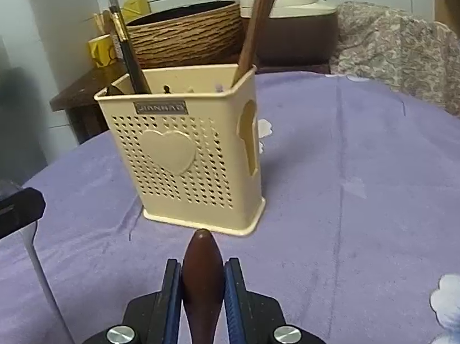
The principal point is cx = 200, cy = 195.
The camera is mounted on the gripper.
(1) Compute the position of the brown wooden handle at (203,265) relative to the camera in cm. Axis convention: x right, y down, z forward.
Solution: (0.0, 2.8, 11.4)
